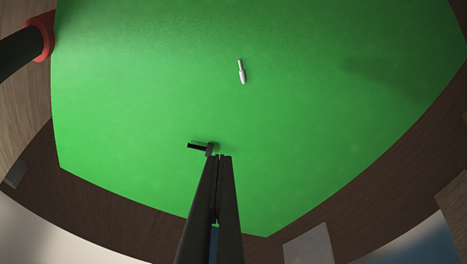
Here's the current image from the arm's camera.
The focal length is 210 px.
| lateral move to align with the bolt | 5 cm left |
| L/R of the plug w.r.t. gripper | Right |
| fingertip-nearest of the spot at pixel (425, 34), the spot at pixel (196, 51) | The spot at pixel (196, 51) |
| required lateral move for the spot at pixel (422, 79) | Right |
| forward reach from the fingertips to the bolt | 21 cm |
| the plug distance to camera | 31 cm |
